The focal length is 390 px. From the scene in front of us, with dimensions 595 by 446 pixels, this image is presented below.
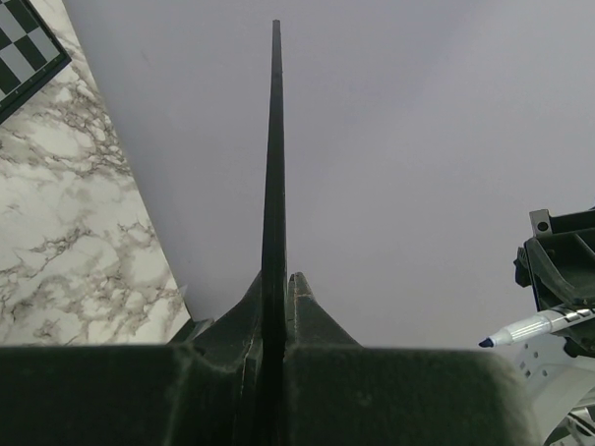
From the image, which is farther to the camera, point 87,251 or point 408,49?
point 408,49

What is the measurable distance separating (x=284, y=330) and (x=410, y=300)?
0.641 metres

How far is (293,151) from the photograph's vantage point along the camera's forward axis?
65.8cm

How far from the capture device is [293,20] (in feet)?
2.031

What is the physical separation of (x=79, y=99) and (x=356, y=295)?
21.56 inches

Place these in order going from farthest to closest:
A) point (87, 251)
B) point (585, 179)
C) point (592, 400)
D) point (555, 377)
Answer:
point (592, 400) > point (585, 179) > point (87, 251) > point (555, 377)

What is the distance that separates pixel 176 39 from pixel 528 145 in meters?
0.598

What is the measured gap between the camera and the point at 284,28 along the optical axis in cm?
62.3

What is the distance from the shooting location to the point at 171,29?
0.643 m

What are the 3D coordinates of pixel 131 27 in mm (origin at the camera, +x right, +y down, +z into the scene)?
(-279, -329, 648)

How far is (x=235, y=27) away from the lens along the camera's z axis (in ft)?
2.074

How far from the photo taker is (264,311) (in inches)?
3.93

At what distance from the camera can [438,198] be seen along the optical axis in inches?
25.20

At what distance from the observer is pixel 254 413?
0.066 metres

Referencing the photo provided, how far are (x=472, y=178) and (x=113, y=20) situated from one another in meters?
0.652

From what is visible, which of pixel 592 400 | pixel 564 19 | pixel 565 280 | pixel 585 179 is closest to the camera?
pixel 565 280

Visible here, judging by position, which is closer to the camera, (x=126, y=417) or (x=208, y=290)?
(x=126, y=417)

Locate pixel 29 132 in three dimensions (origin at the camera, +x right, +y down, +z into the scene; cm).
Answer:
(-32.2, -10.9, 46.1)

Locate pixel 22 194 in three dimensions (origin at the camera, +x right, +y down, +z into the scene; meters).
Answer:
(-0.306, -0.032, 0.425)

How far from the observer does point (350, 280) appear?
69.0cm

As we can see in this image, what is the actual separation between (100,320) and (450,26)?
650mm

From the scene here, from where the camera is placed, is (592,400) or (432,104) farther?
(592,400)

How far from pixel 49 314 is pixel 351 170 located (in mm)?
469
